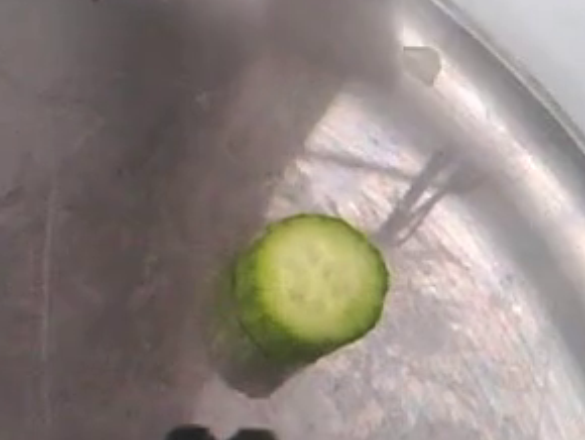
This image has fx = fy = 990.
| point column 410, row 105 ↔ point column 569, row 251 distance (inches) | 1.7 |
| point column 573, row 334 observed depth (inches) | 7.8 |
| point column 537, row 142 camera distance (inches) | 8.2 |
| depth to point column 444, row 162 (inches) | 7.8 |
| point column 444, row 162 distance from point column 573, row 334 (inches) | 1.6 |
